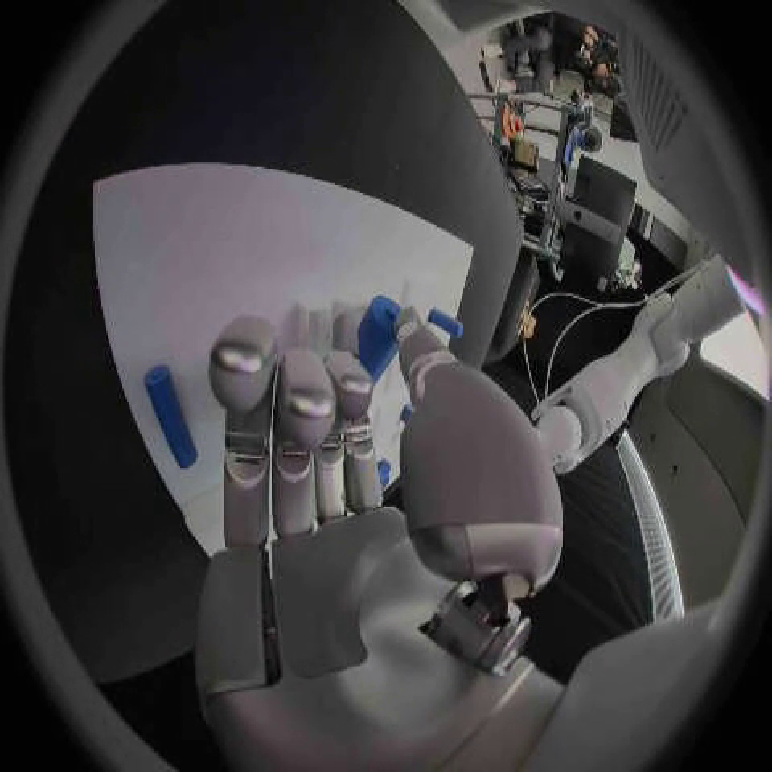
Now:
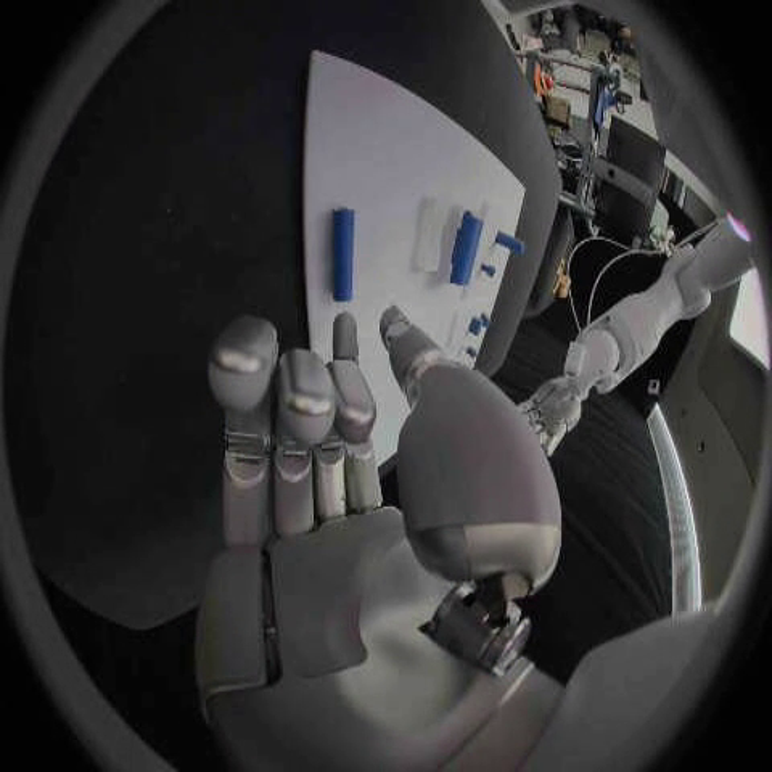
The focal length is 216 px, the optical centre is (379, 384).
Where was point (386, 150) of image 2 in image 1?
[217, 267]
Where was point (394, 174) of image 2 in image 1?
[236, 295]
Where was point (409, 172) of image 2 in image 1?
[261, 284]
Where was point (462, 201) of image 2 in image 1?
[365, 292]
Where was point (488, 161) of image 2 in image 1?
[410, 228]
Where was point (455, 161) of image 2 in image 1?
[348, 242]
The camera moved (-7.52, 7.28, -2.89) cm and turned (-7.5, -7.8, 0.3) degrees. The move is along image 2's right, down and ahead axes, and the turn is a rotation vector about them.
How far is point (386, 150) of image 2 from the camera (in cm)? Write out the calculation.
Same point in image 1: (217, 267)
Lens distortion: too large to triangulate
Depth: about 11.7 cm
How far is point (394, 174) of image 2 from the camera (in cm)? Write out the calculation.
Same point in image 1: (236, 295)
Lens distortion: too large to triangulate
Depth: about 13.1 cm
